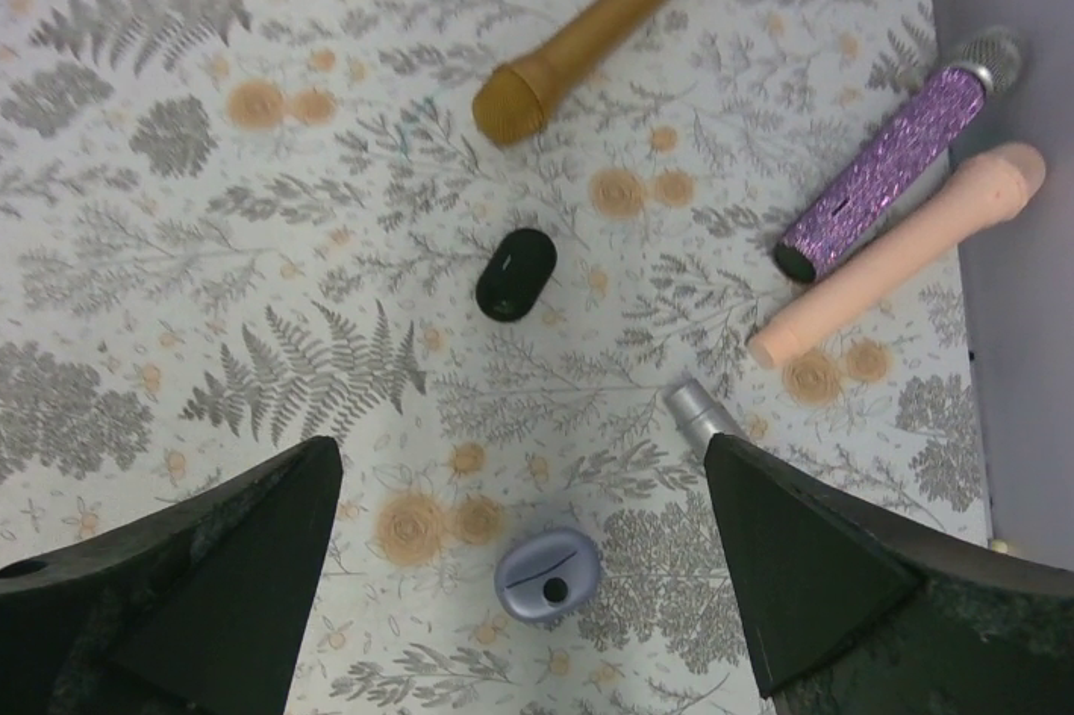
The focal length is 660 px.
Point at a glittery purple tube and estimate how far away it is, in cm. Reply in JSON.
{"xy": [896, 158], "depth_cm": 43.5}
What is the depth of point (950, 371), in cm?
44.1
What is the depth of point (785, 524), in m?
0.105
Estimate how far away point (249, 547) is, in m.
0.102
